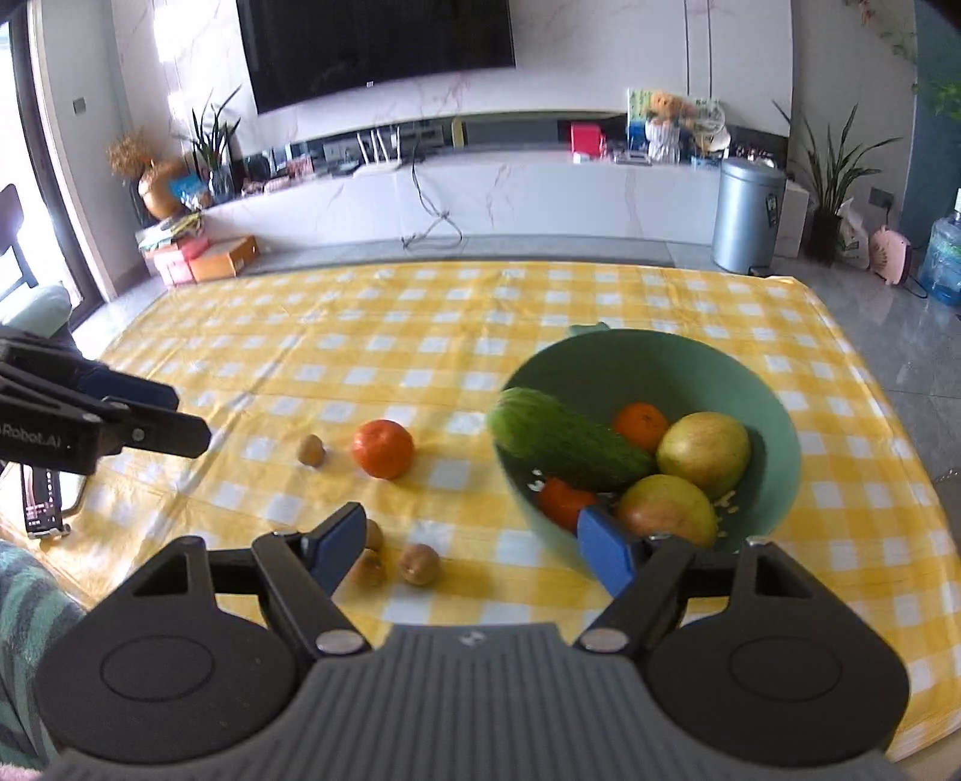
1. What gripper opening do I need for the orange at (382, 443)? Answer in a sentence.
I'd say 47 mm.
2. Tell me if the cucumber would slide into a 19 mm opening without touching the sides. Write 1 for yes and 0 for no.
0
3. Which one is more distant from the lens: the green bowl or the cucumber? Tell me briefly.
The green bowl.
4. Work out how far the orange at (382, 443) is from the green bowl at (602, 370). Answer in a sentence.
They're about 175 mm apart.
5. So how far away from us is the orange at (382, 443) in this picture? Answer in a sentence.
The camera is 329 mm from the orange at (382, 443).
